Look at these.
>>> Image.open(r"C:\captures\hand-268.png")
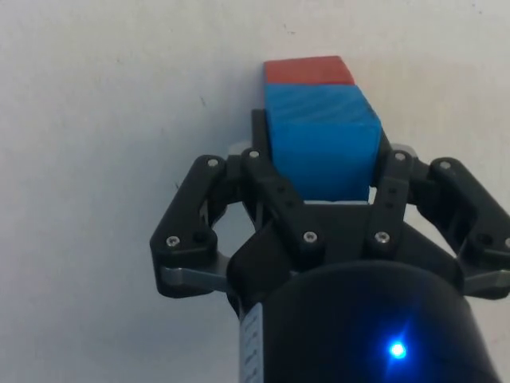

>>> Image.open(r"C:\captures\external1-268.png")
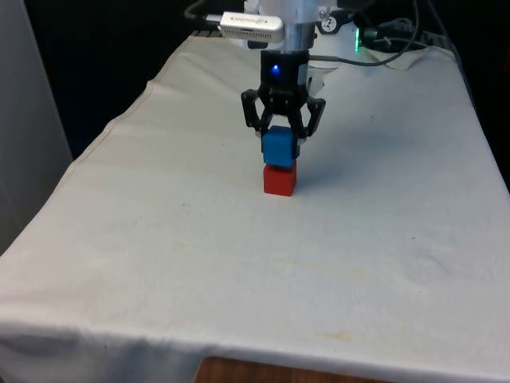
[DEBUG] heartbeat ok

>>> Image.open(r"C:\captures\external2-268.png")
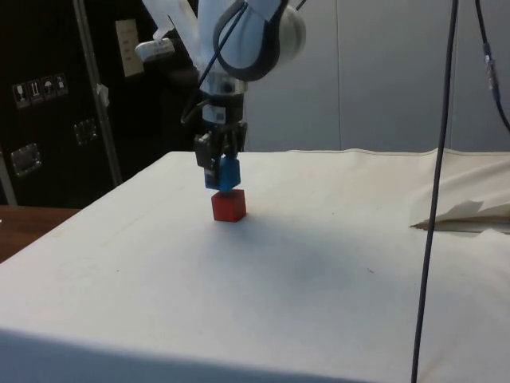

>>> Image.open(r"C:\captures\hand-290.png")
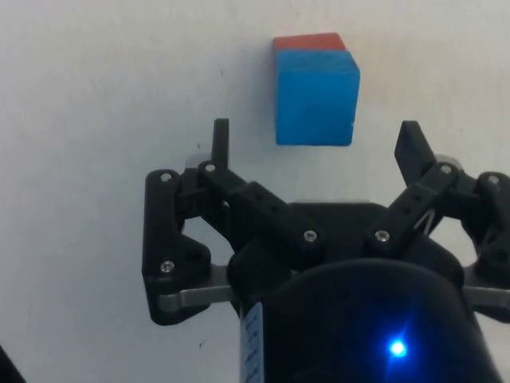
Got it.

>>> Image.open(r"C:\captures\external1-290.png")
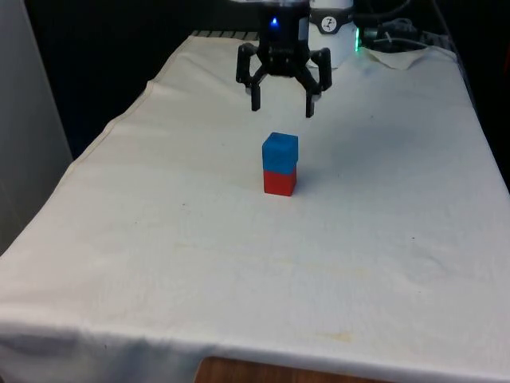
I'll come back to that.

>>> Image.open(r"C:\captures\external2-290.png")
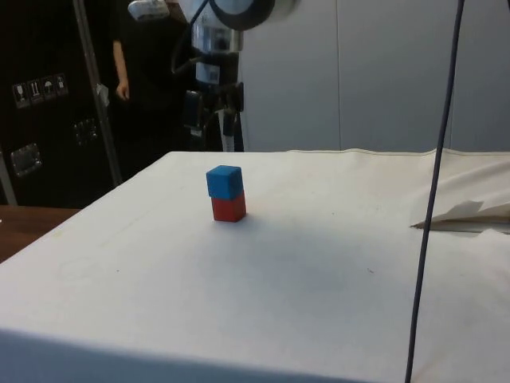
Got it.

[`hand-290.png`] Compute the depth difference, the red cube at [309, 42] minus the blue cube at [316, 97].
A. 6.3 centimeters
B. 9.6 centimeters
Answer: A.
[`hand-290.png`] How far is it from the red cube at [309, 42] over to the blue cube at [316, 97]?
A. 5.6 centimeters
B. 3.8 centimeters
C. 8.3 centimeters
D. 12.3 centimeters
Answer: C.
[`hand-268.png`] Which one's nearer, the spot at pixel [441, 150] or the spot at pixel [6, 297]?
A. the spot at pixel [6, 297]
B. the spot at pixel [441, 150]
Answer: B.
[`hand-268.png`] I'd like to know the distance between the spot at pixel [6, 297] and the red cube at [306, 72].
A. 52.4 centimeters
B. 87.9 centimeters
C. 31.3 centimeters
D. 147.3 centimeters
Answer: C.
